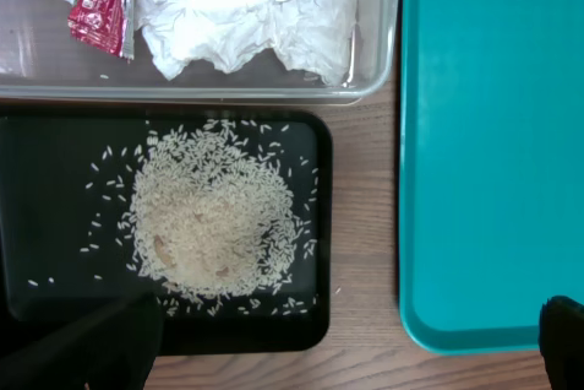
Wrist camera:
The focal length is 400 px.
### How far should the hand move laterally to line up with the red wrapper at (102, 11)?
left: 15.9cm

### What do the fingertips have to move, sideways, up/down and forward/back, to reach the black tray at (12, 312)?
left: 27.6cm, down: 17.2cm, forward: 16.6cm

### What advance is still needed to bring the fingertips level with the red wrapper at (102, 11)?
19.8cm

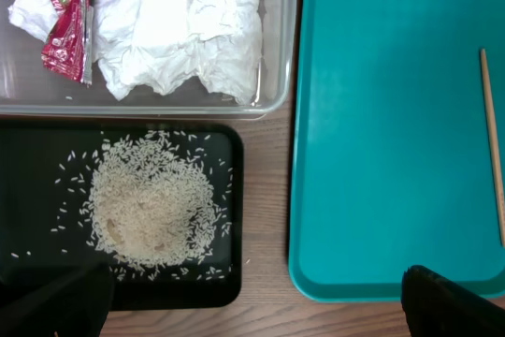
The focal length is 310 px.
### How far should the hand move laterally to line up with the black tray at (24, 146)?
left: 23.6cm

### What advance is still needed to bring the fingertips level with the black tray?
21.2cm

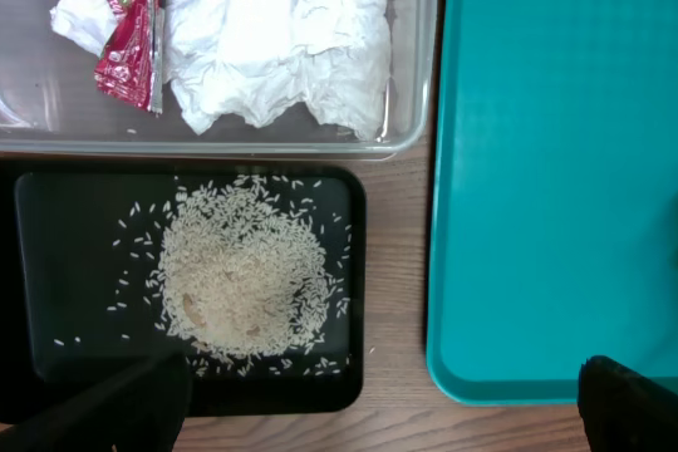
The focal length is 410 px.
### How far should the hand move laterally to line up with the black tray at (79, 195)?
left: 23.1cm

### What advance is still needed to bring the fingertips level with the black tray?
21.2cm

